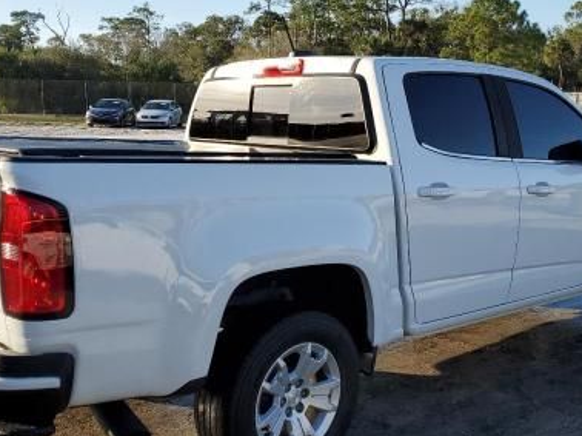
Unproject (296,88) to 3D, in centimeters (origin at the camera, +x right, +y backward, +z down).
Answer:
(3, -461, -72)

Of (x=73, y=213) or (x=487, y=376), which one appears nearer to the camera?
(x=73, y=213)

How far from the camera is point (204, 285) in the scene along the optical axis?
3.15 meters

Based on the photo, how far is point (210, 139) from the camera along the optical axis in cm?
528

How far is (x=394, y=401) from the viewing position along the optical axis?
484 centimetres

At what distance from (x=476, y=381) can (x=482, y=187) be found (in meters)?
1.44

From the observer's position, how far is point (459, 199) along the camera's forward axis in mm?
4315

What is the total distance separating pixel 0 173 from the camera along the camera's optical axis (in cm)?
280

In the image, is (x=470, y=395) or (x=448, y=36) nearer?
(x=470, y=395)

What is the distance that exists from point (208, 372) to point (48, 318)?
764 millimetres

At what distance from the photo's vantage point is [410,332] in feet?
13.7

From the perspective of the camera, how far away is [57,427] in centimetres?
431

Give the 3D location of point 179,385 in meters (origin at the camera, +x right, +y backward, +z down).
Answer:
(-0.44, -3.16, 0.66)

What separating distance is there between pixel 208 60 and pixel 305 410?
72.4 m

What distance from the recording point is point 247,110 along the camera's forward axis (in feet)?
16.3

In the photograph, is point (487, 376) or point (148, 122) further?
point (148, 122)

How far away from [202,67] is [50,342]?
71138mm

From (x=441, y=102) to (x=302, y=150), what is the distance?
79 cm

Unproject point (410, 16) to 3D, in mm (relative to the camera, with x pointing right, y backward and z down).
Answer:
(9910, -69335, -16718)

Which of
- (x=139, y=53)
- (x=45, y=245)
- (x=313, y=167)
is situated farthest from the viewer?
(x=139, y=53)

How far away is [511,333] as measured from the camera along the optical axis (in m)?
6.37

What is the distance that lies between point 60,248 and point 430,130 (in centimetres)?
224

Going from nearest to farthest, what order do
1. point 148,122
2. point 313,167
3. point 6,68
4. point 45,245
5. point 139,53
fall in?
point 45,245, point 313,167, point 148,122, point 6,68, point 139,53
